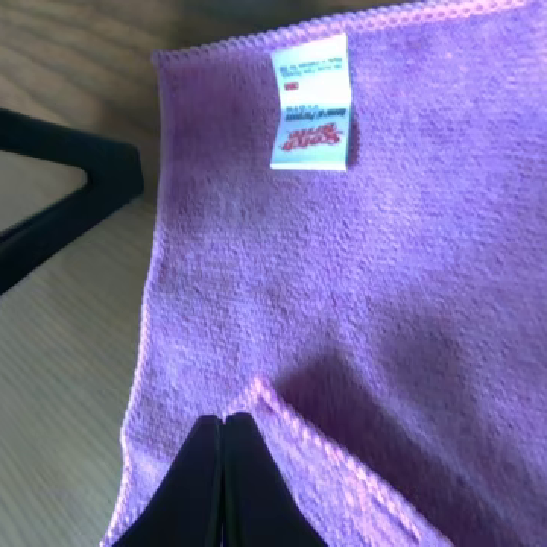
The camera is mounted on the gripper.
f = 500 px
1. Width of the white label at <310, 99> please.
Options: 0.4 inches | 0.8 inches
0.8 inches
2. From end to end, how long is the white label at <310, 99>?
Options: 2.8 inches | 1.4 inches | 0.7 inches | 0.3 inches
1.4 inches
